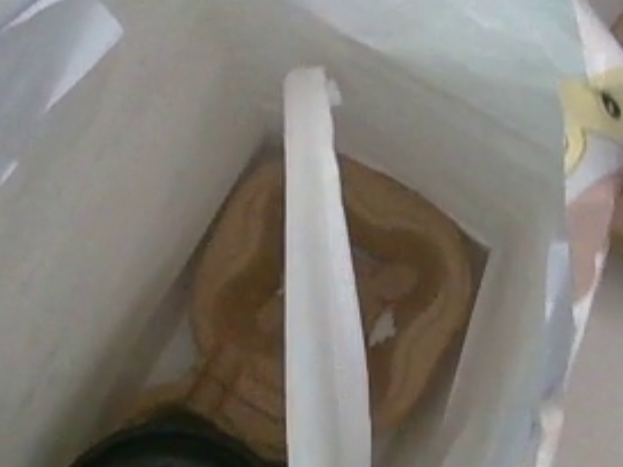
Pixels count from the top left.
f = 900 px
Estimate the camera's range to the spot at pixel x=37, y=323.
Roughly 0.259 meters
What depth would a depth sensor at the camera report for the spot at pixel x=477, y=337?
Roughly 0.342 meters
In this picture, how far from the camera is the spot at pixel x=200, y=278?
Roughly 0.382 meters
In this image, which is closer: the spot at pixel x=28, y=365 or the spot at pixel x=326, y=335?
The spot at pixel x=326, y=335
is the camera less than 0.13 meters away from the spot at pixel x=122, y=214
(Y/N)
N
